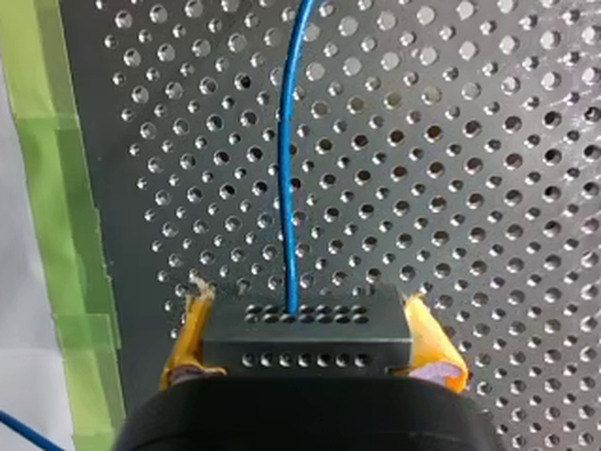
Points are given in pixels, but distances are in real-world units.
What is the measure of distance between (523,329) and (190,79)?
243 mm

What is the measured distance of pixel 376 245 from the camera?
33.3cm

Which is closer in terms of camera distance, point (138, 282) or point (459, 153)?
point (459, 153)

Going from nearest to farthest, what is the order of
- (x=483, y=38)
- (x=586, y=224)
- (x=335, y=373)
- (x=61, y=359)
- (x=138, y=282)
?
(x=335, y=373), (x=483, y=38), (x=586, y=224), (x=138, y=282), (x=61, y=359)

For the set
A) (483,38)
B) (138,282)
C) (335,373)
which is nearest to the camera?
(335,373)

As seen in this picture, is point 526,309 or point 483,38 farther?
point 526,309

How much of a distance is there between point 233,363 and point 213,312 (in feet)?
0.05

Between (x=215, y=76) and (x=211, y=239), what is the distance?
9.5 cm

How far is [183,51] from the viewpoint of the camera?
12.32 inches

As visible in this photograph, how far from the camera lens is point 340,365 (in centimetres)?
11.8

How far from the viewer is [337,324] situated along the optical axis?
122 millimetres

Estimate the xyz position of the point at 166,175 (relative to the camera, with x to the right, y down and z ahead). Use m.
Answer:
(-0.079, -0.029, 0.334)

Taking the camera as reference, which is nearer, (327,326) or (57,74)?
(327,326)

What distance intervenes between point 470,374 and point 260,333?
10.59 inches

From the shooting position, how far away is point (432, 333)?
0.13 metres

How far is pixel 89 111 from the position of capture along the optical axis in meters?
0.33

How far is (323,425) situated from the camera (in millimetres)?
80

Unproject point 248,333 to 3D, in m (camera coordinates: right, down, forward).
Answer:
(-0.011, 0.023, 0.119)

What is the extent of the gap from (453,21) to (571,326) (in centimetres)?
18.6

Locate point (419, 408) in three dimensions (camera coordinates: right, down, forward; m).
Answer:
(0.018, 0.027, 0.084)

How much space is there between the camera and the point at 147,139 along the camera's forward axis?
32.9 cm

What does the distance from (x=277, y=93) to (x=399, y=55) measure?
0.07 meters

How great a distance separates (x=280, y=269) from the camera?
344mm
